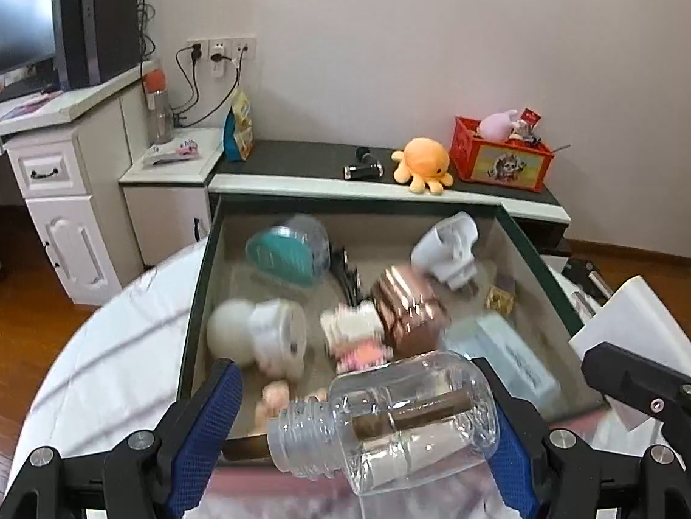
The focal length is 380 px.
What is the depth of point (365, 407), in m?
0.09
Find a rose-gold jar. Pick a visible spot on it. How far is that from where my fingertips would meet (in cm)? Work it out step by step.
Where the fingertips would meet: at (347, 363), depth ≈ 13.1 cm
Rose-gold jar: at (412, 314), depth ≈ 25.9 cm
Ahead = object depth − fingertip depth = 25.9 − 13.1 = 12.8 cm
Right of the fingertips ≈ 4.6 cm
Down from the fingertips ≈ 0.0 cm
Total distance = √(ahead² + right² + down²) = √(12.8² + 4.6² + 0.0²) = 13.6 cm
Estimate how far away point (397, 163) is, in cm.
122.2
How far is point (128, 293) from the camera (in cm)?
29.6
